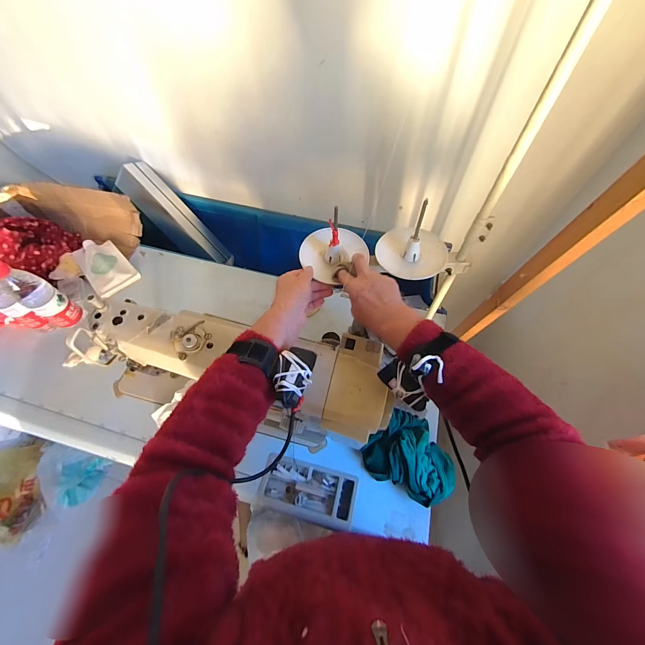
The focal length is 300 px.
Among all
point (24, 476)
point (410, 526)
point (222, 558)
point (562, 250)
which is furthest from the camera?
point (24, 476)

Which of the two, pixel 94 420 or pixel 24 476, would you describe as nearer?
pixel 94 420

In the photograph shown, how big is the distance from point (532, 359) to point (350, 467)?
494 millimetres

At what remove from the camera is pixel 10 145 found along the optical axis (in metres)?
1.03

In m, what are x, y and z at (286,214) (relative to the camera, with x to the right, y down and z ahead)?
(-0.117, -0.346, 0.967)

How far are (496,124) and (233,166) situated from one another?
0.67 metres

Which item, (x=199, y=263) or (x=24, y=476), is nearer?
(x=199, y=263)

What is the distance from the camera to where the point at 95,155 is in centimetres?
98.8

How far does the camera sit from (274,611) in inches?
8.71

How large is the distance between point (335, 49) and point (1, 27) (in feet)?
2.73

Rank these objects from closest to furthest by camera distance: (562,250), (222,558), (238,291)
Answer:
(222,558) → (562,250) → (238,291)

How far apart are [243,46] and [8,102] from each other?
0.80 meters

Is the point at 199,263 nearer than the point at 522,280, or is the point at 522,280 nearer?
the point at 522,280

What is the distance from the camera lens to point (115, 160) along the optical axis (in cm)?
96.7

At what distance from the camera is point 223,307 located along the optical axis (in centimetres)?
79.3

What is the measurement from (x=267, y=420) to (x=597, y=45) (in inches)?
34.68

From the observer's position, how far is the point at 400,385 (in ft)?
1.34

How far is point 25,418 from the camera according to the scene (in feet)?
2.18

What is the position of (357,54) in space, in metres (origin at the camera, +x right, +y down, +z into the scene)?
(0.069, -0.522, 0.588)

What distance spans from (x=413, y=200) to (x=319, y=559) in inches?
31.98

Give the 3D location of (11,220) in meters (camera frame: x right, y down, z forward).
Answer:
(-0.751, -0.245, 0.730)

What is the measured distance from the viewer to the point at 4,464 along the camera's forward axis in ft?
3.88

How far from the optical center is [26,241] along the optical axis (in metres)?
0.76
